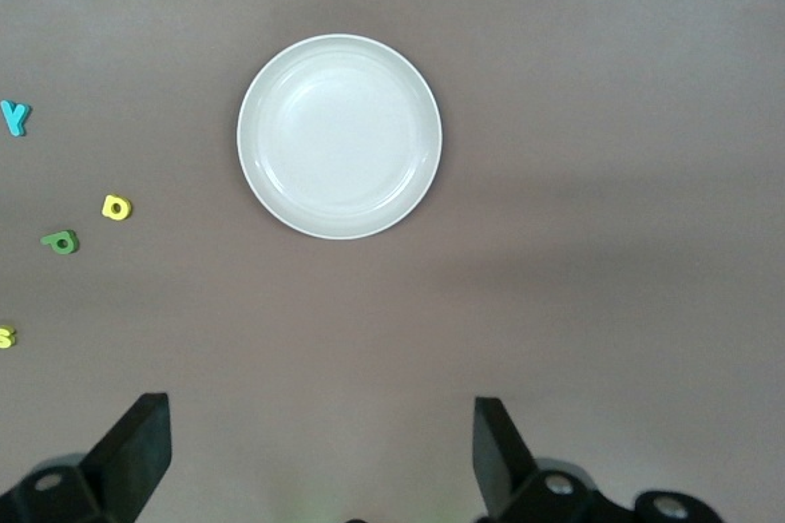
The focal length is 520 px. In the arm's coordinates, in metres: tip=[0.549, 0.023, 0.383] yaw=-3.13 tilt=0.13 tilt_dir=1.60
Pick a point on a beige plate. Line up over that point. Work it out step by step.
Beige plate: pixel (340, 135)
Spot straight below the gripper: (345, 189)
Gap right in the image ≈ -0.003 m
Gap up in the image ≈ 0.055 m
Image right, in the arm's axes = (cos(yaw), sin(yaw)) = (cos(-3.13), sin(-3.13)) = (-1.000, -0.012)
Image up, in the arm's axes = (-sin(yaw), cos(yaw)) = (0.012, -1.000)
Move = gap right × image right + gap up × image up = -0.003 × (-1.000, -0.012) + 0.055 × (0.012, -1.000) = (0.004, -0.055) m
Target = tip + move = (0.549, 0.023) + (0.004, -0.055) = (0.553, -0.032) m
Length of the move = √(0.004² + (-0.055)²) = 0.055 m
Already lined up (within 0.02 m)? 0.055 ≥ 0.02, so no
